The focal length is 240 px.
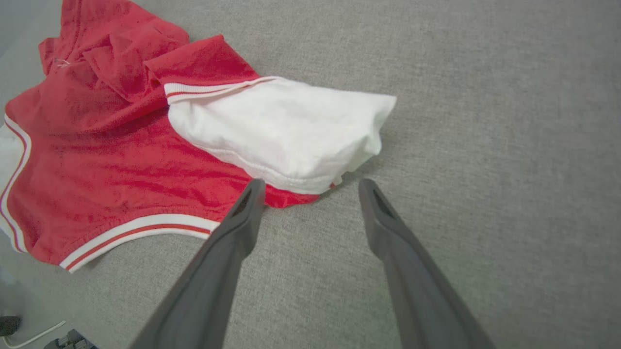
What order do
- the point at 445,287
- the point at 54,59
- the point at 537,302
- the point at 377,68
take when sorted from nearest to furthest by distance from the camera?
the point at 445,287, the point at 537,302, the point at 377,68, the point at 54,59

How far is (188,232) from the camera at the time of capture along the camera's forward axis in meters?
0.17

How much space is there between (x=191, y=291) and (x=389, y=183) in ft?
0.41

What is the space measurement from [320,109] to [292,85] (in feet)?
0.10

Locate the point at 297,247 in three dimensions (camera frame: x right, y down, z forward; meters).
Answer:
(-0.008, 0.048, 0.150)

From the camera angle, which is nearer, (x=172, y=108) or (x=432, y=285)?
(x=432, y=285)

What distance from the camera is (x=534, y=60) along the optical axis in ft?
0.53

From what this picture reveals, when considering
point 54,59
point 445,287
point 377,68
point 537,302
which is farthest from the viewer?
point 54,59

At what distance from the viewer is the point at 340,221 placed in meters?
0.15

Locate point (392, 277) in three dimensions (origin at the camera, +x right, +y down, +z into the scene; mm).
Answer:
(26, 33, 73)

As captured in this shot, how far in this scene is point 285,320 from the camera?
0.14 meters

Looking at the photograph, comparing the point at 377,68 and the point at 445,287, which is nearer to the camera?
the point at 445,287

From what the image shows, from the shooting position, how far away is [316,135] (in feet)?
0.40

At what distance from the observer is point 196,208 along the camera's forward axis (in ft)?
0.55

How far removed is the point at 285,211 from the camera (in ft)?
0.52

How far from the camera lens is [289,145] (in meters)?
0.13

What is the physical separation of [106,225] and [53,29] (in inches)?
14.58

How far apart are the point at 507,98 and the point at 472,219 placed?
89mm

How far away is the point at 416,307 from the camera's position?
6.1 cm

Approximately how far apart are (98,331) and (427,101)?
0.969 ft

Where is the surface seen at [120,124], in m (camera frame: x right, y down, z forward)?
(-0.156, -0.040, 0.192)

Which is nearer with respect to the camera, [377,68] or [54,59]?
[377,68]

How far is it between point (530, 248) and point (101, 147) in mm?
312
